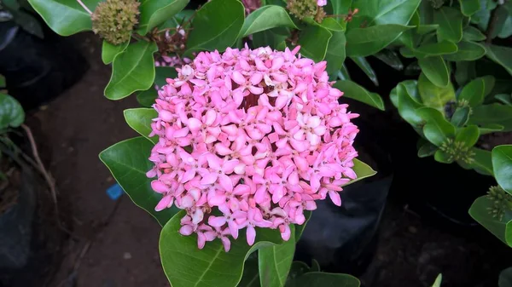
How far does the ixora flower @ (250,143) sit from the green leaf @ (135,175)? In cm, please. Roughly 10.0 centimetres.
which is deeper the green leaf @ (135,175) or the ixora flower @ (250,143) The green leaf.
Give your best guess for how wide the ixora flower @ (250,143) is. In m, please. Roughly 0.112 metres.
